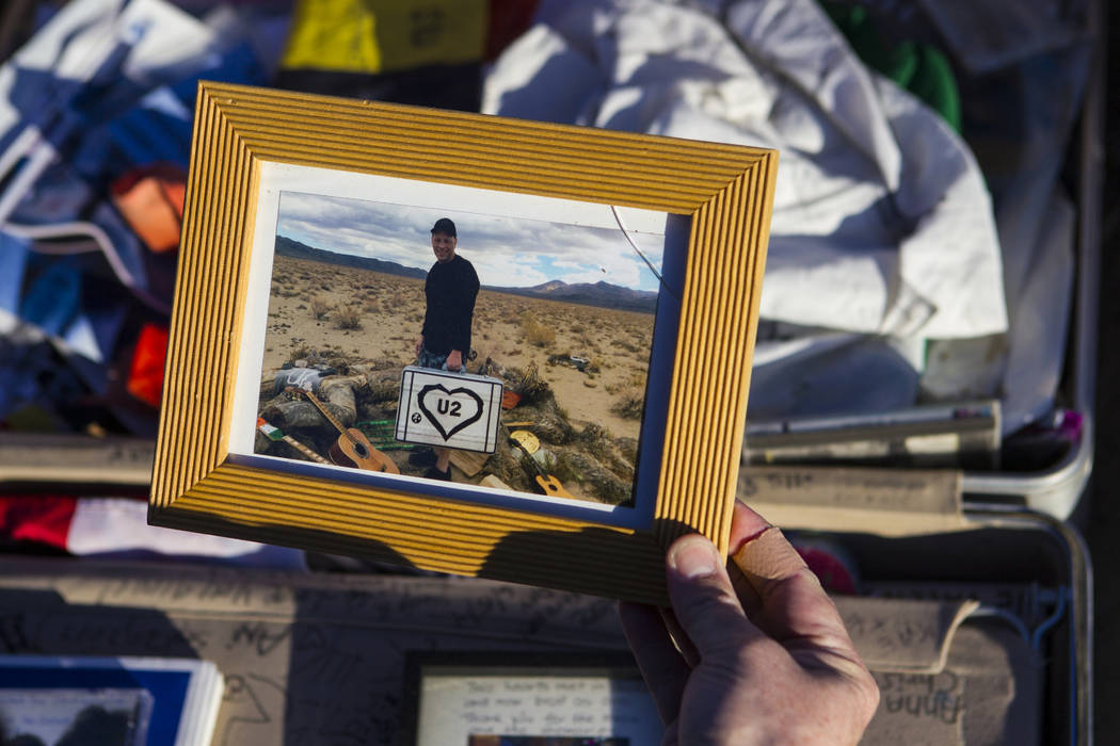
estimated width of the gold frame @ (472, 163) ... 0.200 metres
